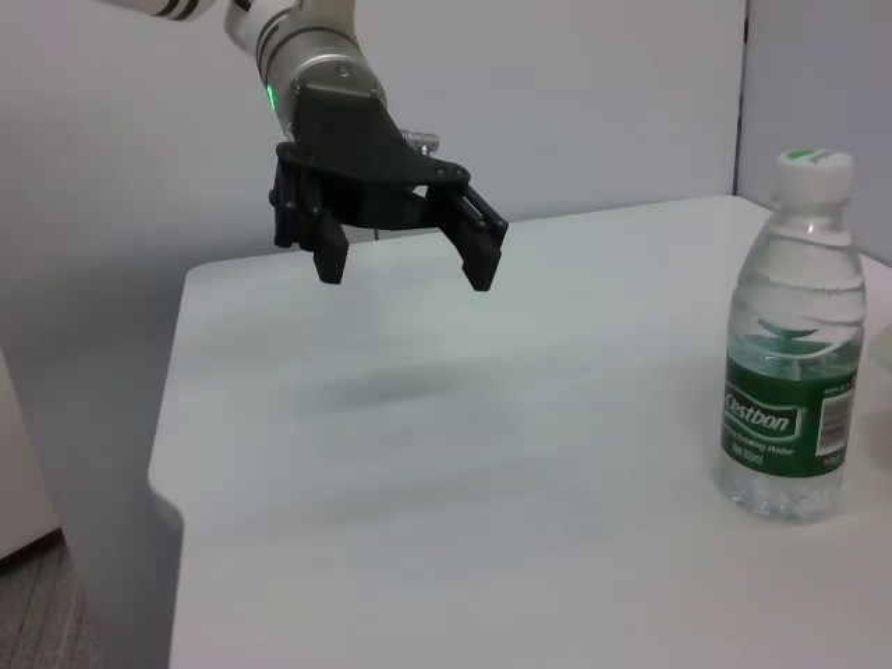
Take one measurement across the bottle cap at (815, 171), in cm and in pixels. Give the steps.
Actual size: about 2.5 cm
Edge pixels: (815, 149), (815, 204)
Apparent size = 204 - 149 = 55 px
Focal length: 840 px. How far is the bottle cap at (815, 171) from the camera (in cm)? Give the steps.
Distance from the camera = focal length * actual size / apparent size = 840 * 2.5 / 55 = 38.2 cm
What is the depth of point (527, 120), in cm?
86.9
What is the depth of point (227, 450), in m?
0.52
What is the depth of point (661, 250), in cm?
79.7
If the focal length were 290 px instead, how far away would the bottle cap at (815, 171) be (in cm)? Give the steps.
Distance from the camera = focal length * actual size / apparent size = 290 * 2.5 / 55 = 13.2 cm
